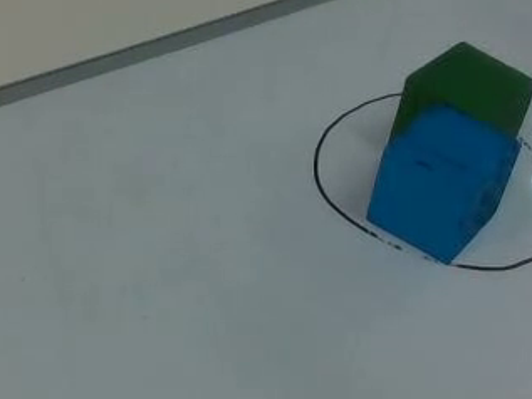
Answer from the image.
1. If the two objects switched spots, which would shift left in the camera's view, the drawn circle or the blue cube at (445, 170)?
the blue cube
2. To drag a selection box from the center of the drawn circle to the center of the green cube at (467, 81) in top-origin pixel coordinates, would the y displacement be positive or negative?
negative
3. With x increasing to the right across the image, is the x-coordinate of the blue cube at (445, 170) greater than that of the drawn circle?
yes
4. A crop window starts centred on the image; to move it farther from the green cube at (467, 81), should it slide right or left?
left
